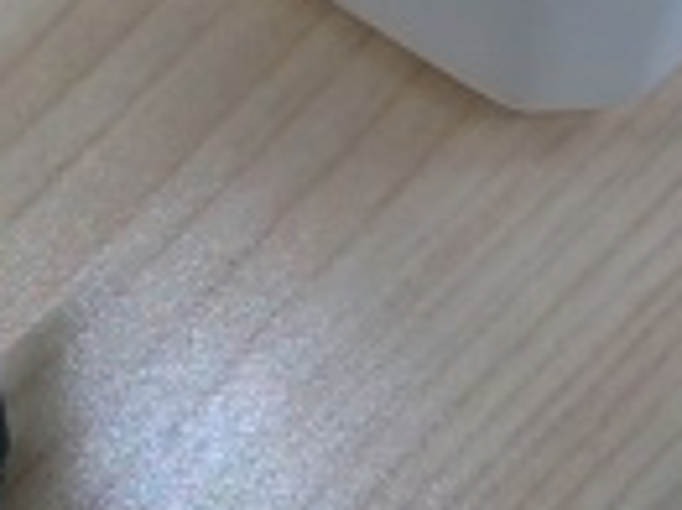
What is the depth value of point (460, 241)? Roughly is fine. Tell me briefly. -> Along the camera's viewing axis, point (460, 241) is 4 inches out.
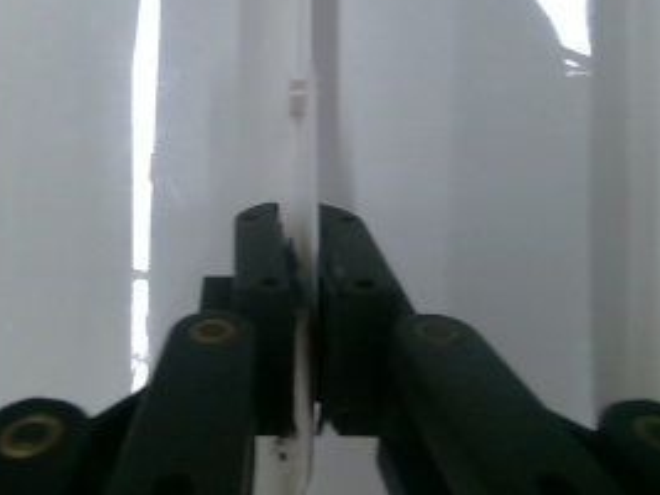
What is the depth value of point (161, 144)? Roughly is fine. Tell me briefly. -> Along the camera's viewing axis, point (161, 144) is 8 inches out.
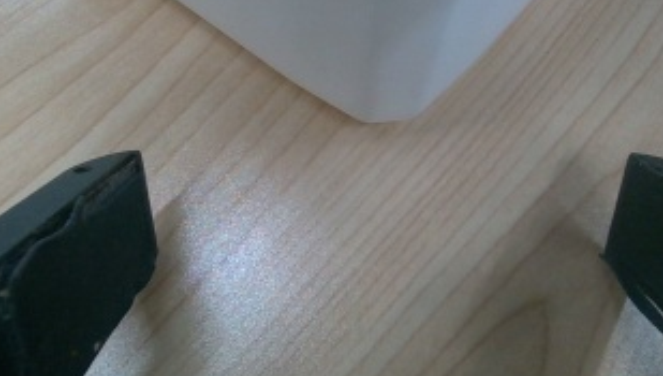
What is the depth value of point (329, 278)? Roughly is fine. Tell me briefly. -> Along the camera's viewing axis, point (329, 278) is 4 inches out.
